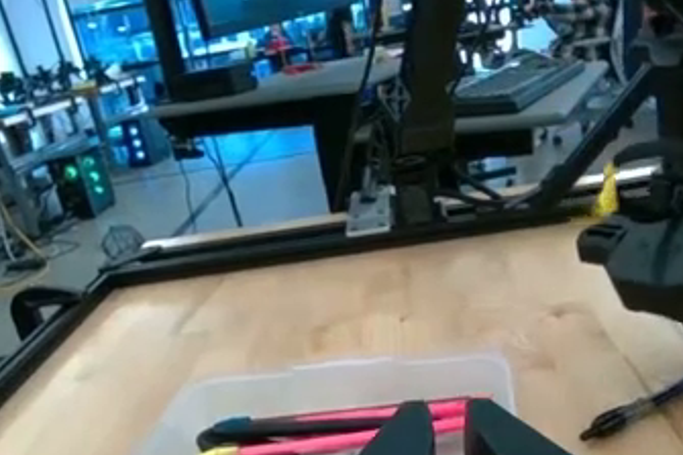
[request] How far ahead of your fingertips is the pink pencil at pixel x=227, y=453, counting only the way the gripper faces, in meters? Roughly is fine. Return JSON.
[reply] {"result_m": 0.24}
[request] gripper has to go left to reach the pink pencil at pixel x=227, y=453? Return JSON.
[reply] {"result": true}
